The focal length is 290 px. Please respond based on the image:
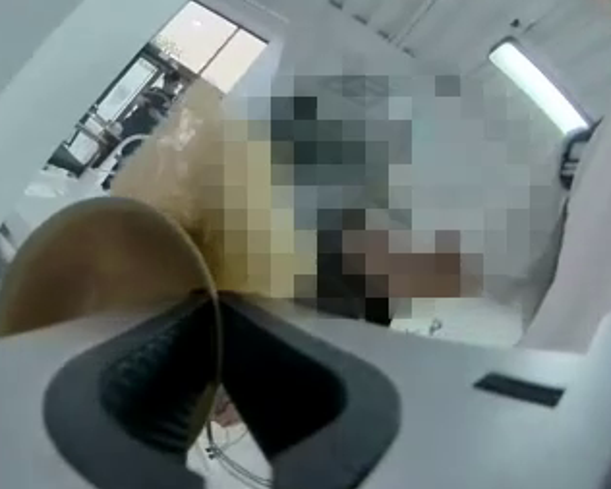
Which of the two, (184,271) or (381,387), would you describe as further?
(184,271)

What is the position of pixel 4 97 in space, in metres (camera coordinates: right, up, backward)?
(-0.416, 0.180, -0.229)

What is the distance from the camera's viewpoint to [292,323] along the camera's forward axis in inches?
3.68

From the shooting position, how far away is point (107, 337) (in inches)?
2.72

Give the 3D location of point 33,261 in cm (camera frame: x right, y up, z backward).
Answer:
(-12.2, -1.8, -10.2)

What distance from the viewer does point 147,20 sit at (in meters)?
0.380

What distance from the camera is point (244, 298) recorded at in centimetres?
10.8

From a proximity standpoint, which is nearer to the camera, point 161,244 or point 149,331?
point 149,331

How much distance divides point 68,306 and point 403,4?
2259mm

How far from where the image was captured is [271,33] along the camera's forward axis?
441.4 centimetres

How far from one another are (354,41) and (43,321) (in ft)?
8.443

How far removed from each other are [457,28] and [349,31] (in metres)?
0.828

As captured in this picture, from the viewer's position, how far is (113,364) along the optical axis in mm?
61

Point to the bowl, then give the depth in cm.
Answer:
[86, 263], 11.4 cm

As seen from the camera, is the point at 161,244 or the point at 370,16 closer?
the point at 161,244

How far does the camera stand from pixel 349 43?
2.062m

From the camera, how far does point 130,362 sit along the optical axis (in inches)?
2.65

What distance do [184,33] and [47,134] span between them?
5.759 m
